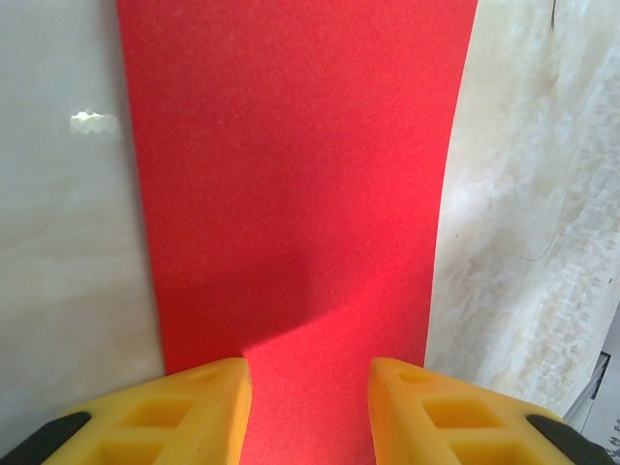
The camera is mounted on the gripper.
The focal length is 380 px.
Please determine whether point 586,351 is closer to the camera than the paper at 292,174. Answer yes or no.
No.
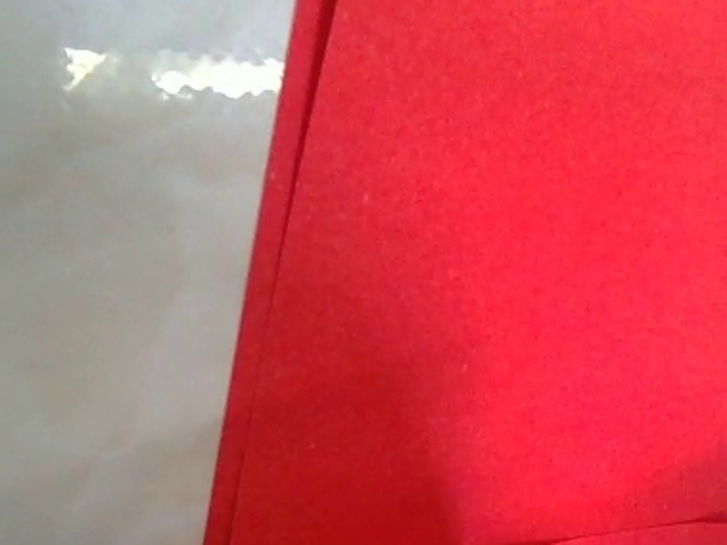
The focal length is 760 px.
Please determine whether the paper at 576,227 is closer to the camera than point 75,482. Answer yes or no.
No.
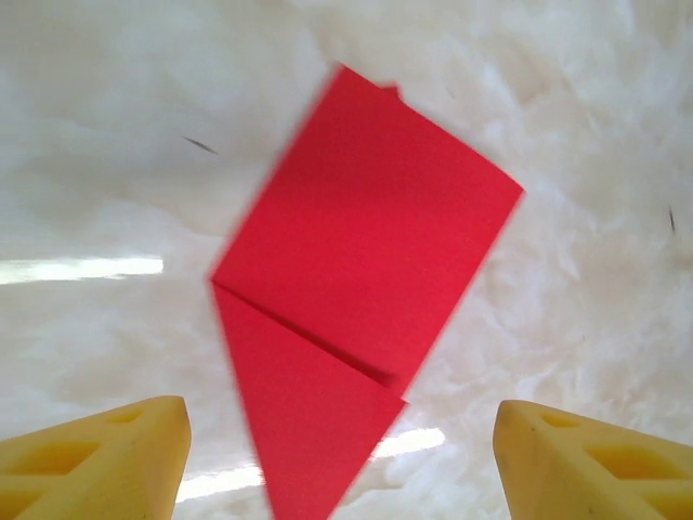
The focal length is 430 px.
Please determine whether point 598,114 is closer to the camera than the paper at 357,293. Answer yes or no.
No.
